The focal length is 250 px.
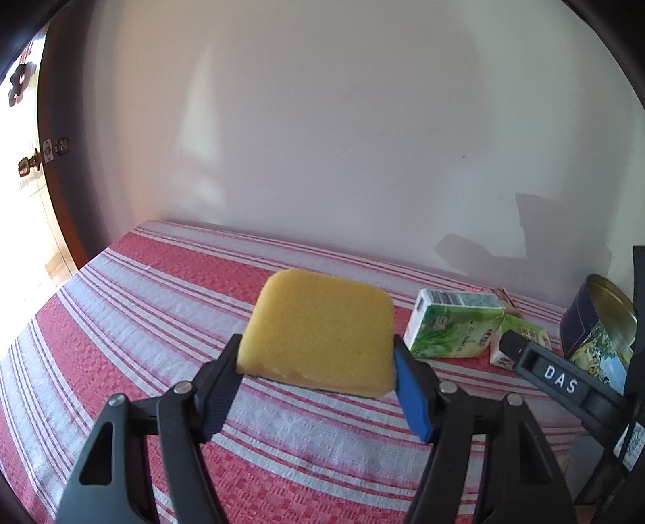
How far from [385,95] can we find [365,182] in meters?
0.099

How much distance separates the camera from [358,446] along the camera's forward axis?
0.408ft

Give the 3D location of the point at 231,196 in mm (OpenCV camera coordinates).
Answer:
(-119, -106, 318)

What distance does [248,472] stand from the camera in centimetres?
11.0

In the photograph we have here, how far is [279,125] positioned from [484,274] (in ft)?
0.994

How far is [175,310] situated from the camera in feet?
0.693

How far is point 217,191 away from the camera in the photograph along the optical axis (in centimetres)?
32.1

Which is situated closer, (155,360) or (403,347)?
(403,347)

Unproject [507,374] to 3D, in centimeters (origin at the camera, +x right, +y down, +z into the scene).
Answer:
(16.9, 9.0, 15.7)

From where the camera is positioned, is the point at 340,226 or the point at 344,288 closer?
the point at 344,288

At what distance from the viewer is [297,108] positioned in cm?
22.5

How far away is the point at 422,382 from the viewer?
0.076m

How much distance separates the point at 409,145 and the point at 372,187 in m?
0.063

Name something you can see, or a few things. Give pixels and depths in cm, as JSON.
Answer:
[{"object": "yellow sponge", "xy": [319, 331], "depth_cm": 9.8}]

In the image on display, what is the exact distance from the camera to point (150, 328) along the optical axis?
191 mm

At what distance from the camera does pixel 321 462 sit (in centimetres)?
11.6

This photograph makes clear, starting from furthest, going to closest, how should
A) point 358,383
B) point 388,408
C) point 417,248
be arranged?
point 417,248, point 388,408, point 358,383

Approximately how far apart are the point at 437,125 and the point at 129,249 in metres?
0.428
